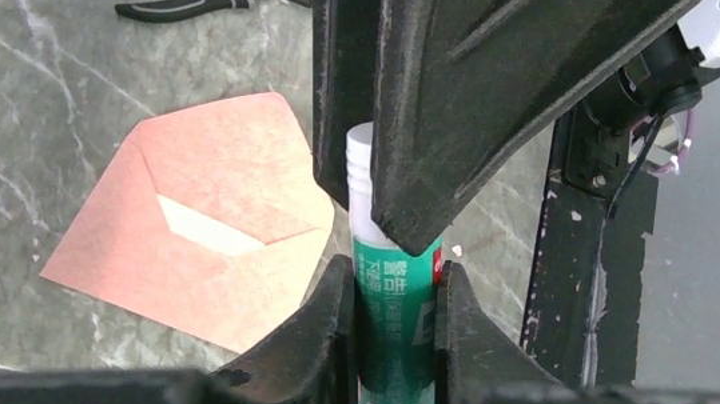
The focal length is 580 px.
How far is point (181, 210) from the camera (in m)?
0.419
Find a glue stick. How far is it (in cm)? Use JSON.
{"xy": [396, 278], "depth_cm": 11.4}
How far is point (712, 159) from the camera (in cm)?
64.9
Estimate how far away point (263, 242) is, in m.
0.435
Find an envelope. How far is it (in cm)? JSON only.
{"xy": [194, 239], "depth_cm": 41.6}
